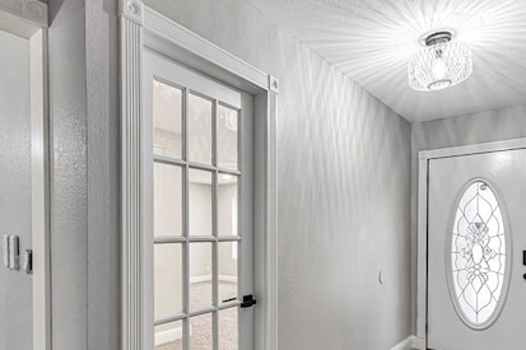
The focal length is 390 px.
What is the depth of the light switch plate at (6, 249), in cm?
182.5
